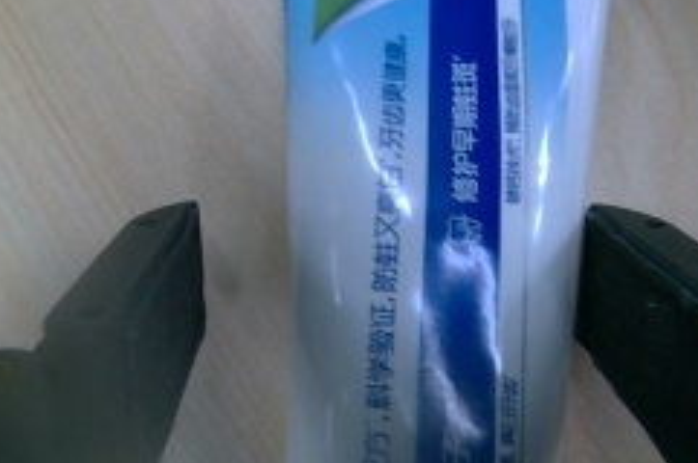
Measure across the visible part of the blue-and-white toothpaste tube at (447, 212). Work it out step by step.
True span ≈ 4.3 cm
Opposite edges: (291, 212), (580, 212)
Span in pixels = 580 − 291 = 289 px
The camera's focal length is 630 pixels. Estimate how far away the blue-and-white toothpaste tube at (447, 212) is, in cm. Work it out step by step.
Depth = focal length × true span ÷ span in pixels = 630 × 4.3 ÷ 289 = 9.4 cm
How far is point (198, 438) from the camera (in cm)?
11.7
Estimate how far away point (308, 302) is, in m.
0.097
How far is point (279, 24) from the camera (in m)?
0.117
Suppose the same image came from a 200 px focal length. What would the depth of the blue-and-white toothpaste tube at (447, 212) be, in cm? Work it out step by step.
Depth = focal length × true span ÷ span in pixels = 200 × 4.3 ÷ 289 = 3.0 cm
